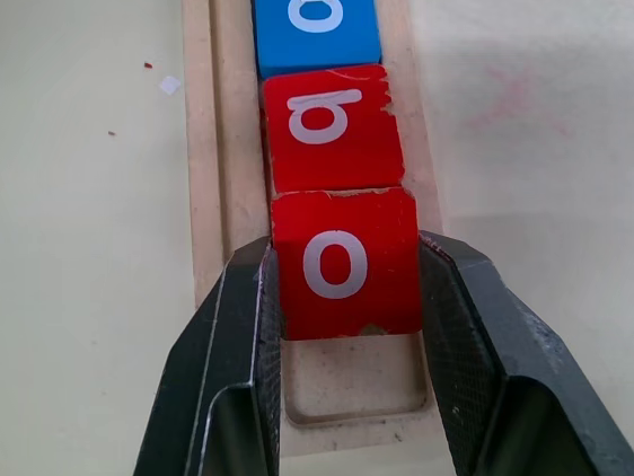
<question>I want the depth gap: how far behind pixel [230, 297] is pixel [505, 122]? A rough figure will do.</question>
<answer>Estimated 45 mm.</answer>
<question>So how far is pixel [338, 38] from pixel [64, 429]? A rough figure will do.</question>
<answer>Looks like 114 mm.</answer>
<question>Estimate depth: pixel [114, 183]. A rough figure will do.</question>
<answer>Looks like 110 mm.</answer>
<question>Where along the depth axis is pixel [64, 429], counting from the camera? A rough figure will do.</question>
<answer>Pixel [64, 429] sits about 99 mm away.</answer>
